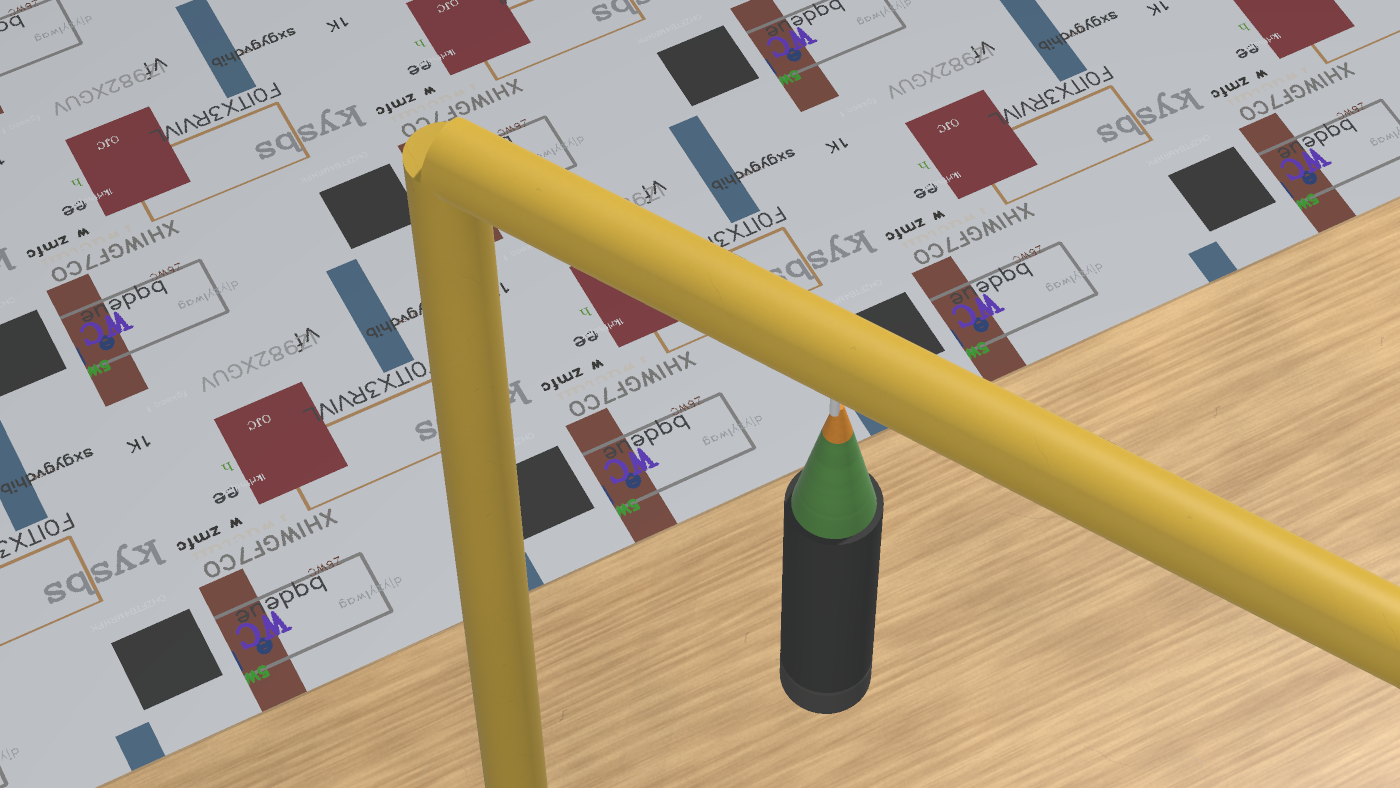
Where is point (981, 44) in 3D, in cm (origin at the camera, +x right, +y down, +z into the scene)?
(17.9, -22.3, 218.2)

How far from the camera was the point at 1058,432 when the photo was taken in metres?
0.489

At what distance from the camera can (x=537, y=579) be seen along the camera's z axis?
1969mm

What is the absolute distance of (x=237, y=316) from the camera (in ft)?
6.793

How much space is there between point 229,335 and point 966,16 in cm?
51.6

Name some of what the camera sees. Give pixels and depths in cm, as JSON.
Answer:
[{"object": "marker", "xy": [830, 573], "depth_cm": 54.3}]

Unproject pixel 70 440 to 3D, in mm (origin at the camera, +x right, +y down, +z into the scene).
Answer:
(-372, 27, 2023)

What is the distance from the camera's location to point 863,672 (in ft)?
1.893

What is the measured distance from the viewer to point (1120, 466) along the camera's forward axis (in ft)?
1.594

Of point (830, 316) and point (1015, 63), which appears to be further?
point (1015, 63)

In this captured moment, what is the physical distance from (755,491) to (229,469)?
1024 mm

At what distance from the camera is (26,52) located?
2183 millimetres

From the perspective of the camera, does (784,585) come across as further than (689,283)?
Yes

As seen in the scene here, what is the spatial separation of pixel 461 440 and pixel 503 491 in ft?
0.065

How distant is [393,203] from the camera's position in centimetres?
211.6

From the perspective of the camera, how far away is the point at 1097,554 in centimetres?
101.7

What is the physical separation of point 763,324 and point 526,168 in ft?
0.147

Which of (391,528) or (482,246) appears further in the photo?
(391,528)
